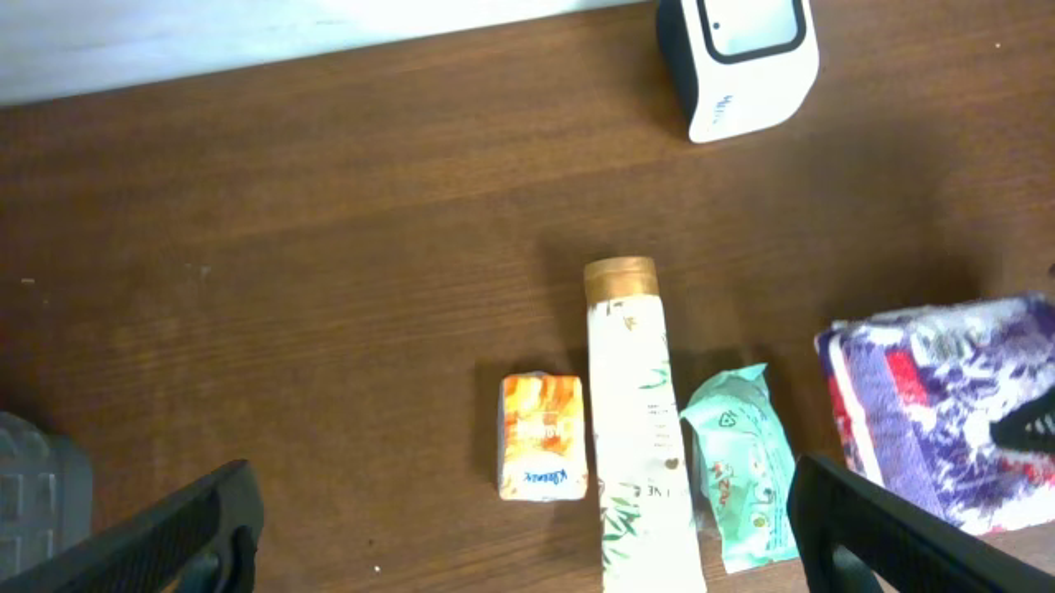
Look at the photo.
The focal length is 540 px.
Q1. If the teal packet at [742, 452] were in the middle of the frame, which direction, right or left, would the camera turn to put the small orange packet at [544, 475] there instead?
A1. left

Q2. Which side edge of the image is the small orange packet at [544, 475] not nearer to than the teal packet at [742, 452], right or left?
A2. right

